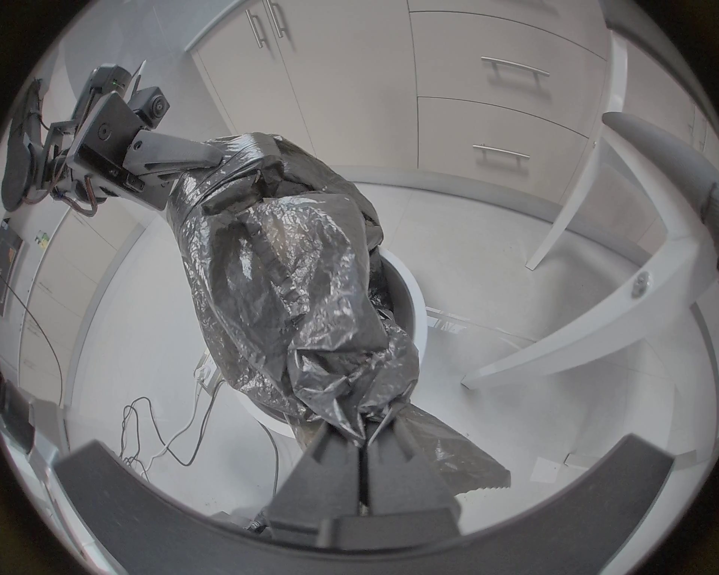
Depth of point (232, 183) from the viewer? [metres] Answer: around 0.093 m
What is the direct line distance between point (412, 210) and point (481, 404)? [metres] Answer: around 0.578 m
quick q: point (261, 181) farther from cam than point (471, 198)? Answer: no
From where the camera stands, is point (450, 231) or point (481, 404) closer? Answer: point (481, 404)
